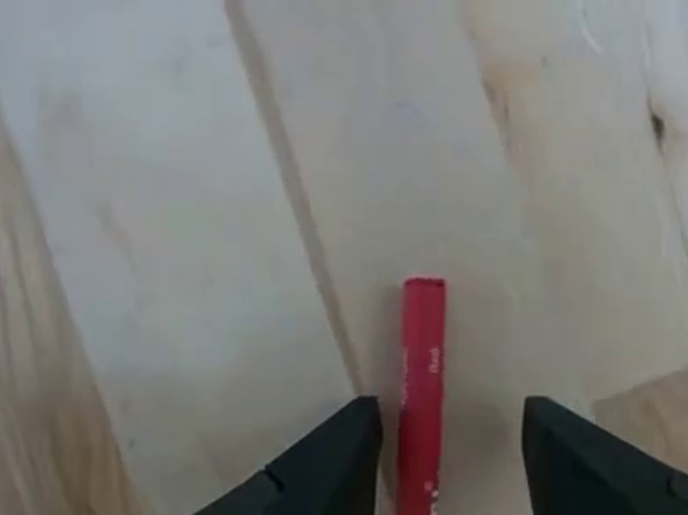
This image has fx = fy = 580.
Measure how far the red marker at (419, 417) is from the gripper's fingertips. About 19 millimetres straight-line.
